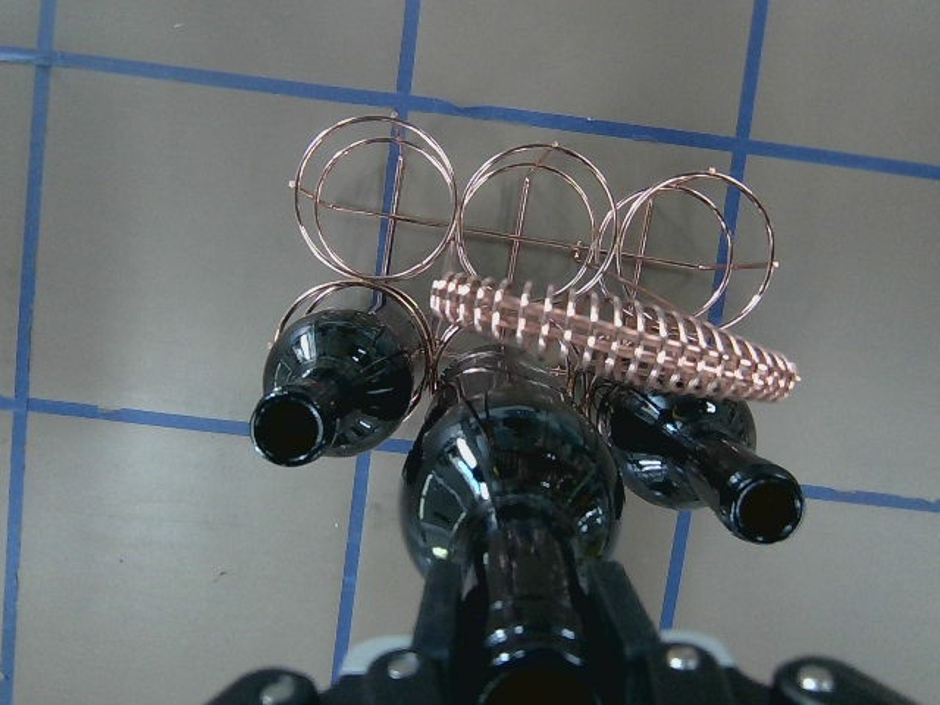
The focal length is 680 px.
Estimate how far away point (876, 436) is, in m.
0.497
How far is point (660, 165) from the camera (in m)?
0.471
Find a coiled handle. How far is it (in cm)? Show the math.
Position in the image: (617, 331)
Edges: (432, 287), (793, 387)
Span in pixels = √((793 − 432)² + (387 − 287)²) = 375 px
True span ≈ 9.3 cm
Distance = focal length × true span / span in pixels = 680 × 9.3 / 375 = 16.9 cm
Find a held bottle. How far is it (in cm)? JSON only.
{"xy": [514, 476], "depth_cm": 19.2}
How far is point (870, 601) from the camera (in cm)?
51.1
